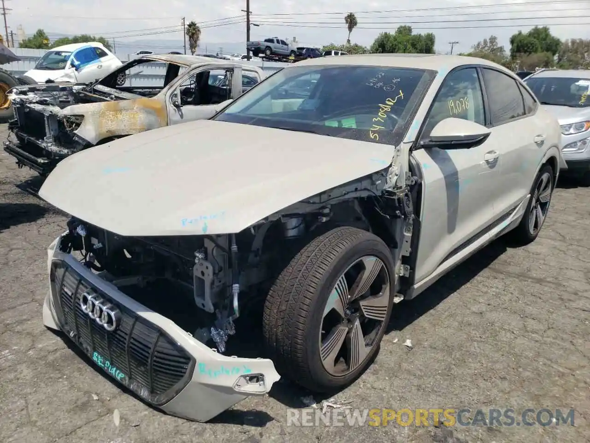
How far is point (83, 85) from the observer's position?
7633mm

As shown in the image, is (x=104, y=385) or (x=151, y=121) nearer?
(x=104, y=385)

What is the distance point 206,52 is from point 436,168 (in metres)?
60.7

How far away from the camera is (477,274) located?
14.0 ft

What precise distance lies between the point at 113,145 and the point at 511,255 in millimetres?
3682

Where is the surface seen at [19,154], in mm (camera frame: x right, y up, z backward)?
(-3330, 811, -5988)

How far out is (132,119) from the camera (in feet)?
20.0

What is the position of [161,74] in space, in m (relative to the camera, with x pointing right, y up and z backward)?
(-3.68, 4.03, -13.59)

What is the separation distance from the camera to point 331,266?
7.61 feet

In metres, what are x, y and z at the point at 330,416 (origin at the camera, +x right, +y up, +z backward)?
(0.18, -0.97, -2.48)

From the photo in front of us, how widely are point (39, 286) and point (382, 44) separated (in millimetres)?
67989

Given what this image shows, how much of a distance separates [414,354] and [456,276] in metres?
1.38

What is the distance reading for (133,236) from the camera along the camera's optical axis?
213 cm

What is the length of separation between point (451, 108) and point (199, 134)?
5.51 feet

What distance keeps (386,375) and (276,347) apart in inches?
33.2

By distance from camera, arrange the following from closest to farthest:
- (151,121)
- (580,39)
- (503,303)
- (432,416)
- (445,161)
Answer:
1. (432,416)
2. (445,161)
3. (503,303)
4. (151,121)
5. (580,39)

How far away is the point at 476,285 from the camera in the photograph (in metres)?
4.05

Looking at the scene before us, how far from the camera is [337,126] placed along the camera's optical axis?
3.09m

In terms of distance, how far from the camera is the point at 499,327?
3414mm

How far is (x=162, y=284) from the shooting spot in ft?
9.68

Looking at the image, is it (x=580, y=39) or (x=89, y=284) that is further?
(x=580, y=39)

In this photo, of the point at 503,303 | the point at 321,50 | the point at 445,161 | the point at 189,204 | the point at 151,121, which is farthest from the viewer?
the point at 321,50
